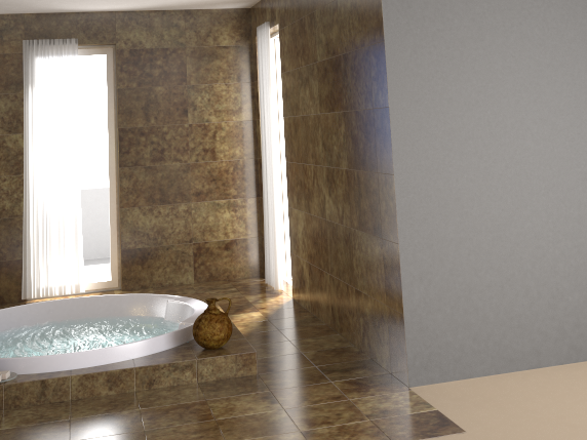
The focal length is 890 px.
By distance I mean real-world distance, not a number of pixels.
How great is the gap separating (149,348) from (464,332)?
5.88ft

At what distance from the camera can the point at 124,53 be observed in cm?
813

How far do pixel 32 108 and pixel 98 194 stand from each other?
283 cm

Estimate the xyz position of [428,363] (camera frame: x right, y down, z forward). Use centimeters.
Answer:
(70, 71, 492)

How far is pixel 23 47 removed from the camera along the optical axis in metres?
7.90

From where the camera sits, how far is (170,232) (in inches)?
330

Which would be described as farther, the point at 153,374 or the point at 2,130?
the point at 2,130

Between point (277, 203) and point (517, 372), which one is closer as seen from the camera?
point (517, 372)

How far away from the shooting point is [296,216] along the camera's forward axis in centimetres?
712

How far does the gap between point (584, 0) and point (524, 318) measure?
1.81 metres

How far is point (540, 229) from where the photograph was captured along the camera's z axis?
197 inches

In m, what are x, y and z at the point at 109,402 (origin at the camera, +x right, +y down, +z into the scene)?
(-0.95, 0.90, 5.04)

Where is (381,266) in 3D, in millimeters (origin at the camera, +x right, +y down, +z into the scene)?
(490, 243, 5155)

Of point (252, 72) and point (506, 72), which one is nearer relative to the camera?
point (506, 72)

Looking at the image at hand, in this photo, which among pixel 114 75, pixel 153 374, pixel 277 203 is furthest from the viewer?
pixel 114 75

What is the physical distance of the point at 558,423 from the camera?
4.23 metres

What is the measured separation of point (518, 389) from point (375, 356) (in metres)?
0.95

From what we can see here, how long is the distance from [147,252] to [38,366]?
3.17 m

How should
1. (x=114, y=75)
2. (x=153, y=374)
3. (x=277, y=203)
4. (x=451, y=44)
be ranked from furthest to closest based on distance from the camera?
(x=114, y=75) → (x=277, y=203) → (x=153, y=374) → (x=451, y=44)

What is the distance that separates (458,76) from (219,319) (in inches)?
76.8

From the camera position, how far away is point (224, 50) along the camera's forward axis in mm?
8335

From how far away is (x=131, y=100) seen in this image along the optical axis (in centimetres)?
819

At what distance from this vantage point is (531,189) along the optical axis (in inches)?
196
